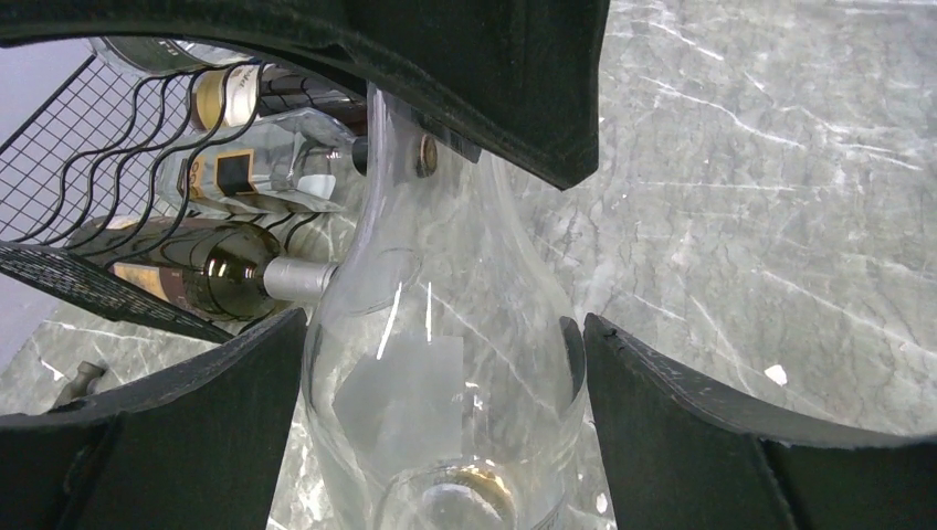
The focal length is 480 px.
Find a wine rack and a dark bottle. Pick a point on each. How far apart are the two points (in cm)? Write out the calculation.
Wine rack: at (92, 107), depth ≈ 40.9 cm
Dark bottle: at (219, 271), depth ≈ 32.1 cm
Offset in the image plane ≈ 21.1 cm
Depth offset = 40.9 - 32.1 = 8.8 cm
Straight-line distance = sqrt(offset in the image plane^2 + depth offset^2) = sqrt(21.1^2 + 8.8^2) = 22.9 cm
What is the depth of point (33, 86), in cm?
45.6
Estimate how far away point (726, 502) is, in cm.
6.7
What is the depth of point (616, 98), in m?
0.370
